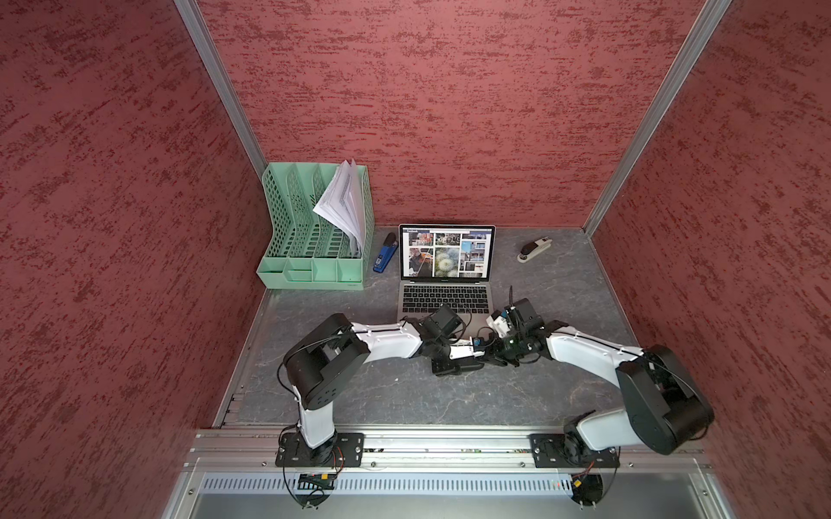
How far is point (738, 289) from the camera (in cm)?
67.7
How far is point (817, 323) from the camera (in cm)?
54.1
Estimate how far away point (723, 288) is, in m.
0.709
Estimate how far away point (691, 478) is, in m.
0.730
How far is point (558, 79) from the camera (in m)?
0.842
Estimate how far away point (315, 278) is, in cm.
103.4
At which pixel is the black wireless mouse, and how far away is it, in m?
(440, 366), 0.804 m
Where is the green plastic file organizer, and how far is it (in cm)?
(311, 257), 102.4 cm
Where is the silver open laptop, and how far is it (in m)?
(440, 265), 1.037 m
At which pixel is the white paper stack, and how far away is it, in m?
(343, 201), 0.894 m
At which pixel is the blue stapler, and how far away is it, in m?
(390, 245), 1.131 m
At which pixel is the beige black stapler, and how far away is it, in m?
(528, 251), 1.106 m
